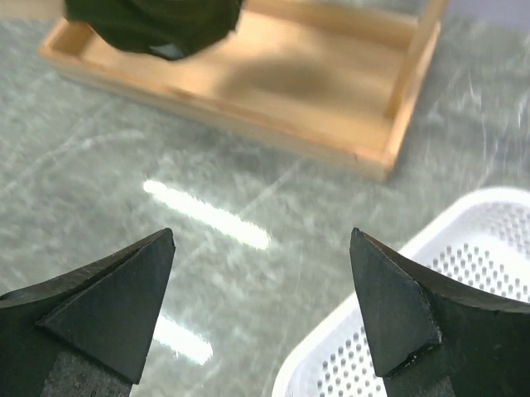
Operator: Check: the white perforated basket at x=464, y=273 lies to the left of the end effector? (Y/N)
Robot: N
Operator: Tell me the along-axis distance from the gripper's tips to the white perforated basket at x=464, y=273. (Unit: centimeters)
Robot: ~9.7 cm
